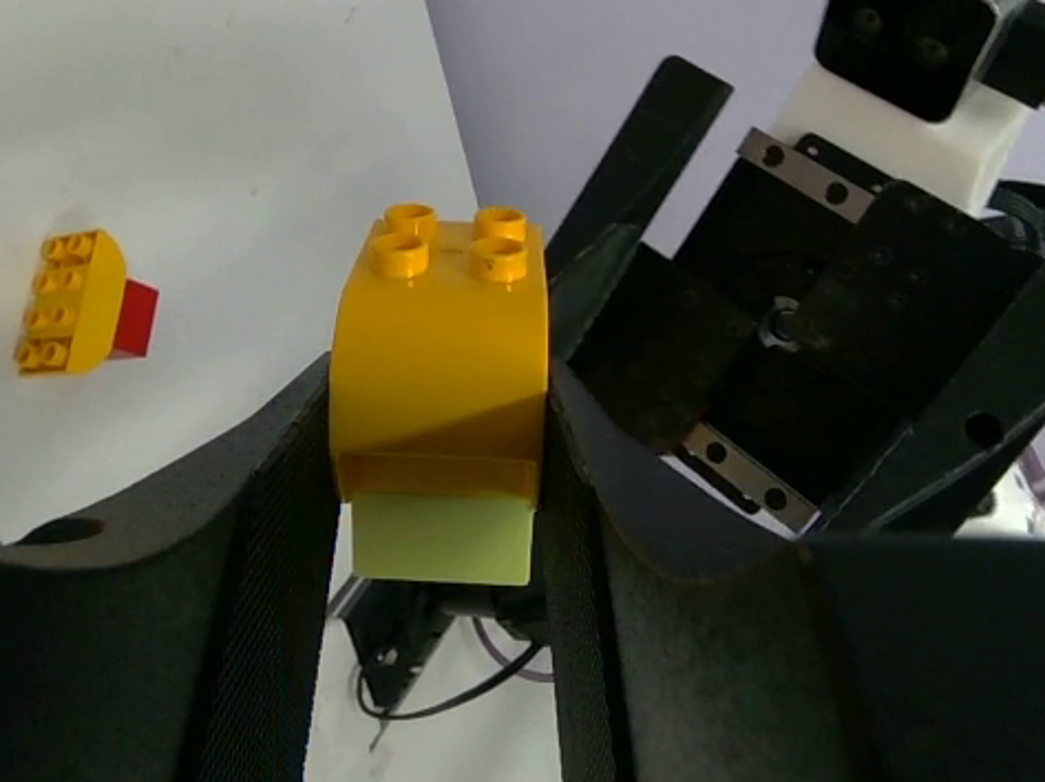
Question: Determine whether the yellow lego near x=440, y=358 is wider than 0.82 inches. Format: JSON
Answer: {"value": true}

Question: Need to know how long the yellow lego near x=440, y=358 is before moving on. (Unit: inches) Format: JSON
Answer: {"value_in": 2.4}

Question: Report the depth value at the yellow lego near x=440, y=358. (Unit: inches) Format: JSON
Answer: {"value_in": 4.9}

